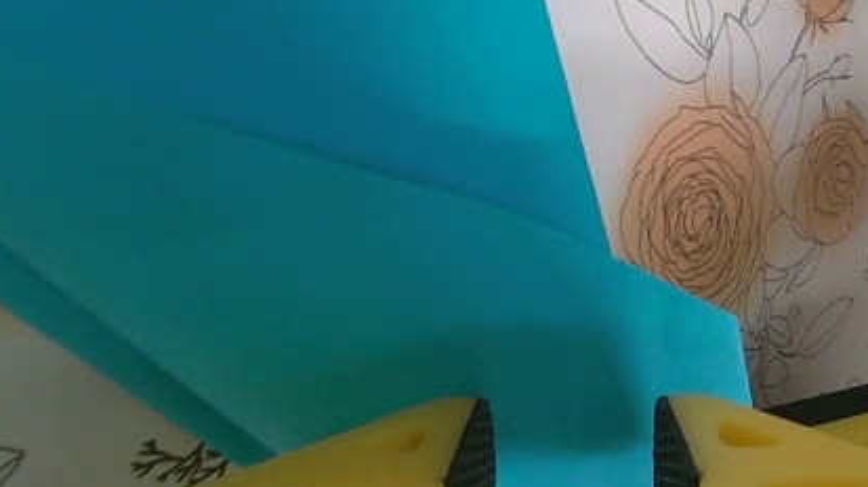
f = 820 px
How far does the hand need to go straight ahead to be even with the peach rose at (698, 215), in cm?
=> ~5.1 centimeters
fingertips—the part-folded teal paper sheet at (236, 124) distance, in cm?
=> ~5.0 centimeters
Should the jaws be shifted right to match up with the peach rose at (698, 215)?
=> yes
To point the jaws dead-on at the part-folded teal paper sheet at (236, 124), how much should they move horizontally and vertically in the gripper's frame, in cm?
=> left: 3.5 centimeters, then up: 3.5 centimeters
